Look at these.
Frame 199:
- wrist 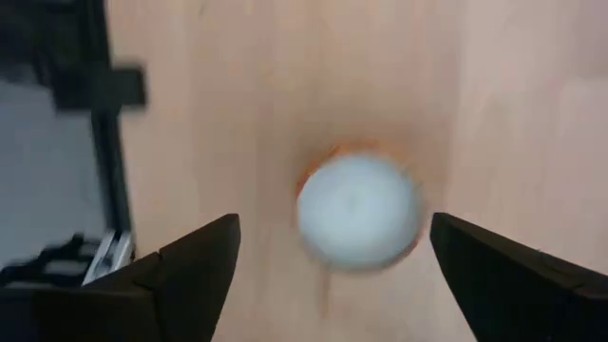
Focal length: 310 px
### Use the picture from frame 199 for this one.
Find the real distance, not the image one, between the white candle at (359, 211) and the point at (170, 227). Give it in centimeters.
12.3

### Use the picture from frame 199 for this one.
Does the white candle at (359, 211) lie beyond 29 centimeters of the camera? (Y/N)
N.

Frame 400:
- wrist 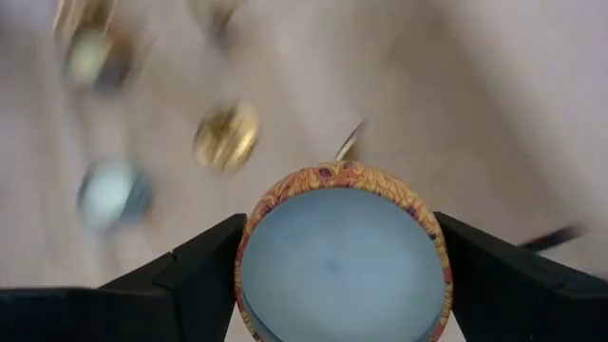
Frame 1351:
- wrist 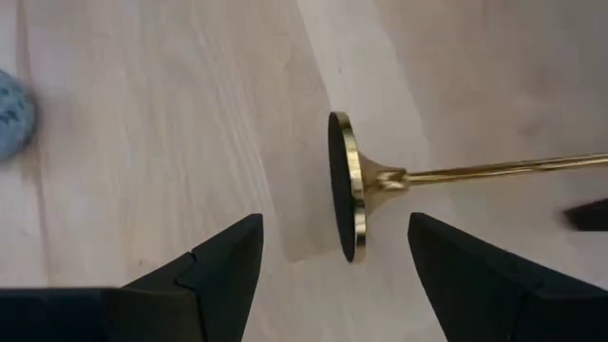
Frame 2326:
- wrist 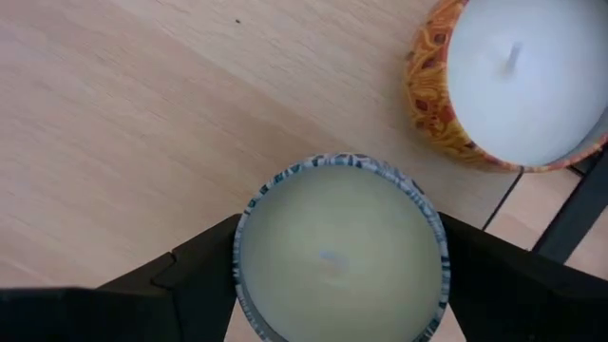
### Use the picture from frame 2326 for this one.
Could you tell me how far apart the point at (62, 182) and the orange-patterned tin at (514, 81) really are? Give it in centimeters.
15.6

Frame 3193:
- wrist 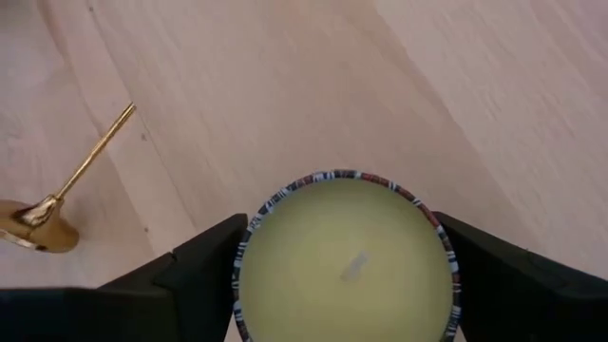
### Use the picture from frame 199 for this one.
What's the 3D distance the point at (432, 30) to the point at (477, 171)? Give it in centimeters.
7.6

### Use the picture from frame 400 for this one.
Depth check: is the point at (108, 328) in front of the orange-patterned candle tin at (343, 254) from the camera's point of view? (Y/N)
Y.

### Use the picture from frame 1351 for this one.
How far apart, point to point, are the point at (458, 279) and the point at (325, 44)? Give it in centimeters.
16.0

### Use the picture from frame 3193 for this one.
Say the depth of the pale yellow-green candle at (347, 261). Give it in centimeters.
9.6

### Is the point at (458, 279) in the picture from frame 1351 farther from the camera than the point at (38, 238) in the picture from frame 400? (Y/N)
N.

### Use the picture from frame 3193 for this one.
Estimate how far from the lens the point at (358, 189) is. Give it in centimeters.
9.7

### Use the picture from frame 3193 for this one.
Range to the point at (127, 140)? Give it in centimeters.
26.6

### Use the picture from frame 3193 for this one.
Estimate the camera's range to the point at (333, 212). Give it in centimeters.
9.7

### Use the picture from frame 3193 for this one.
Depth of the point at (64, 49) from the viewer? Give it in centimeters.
27.6

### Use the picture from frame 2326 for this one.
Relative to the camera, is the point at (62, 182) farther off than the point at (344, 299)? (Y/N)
Y.

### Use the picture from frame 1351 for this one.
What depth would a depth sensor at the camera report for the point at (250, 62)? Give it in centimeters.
19.6

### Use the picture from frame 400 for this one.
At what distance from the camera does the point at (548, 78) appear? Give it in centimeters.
30.7

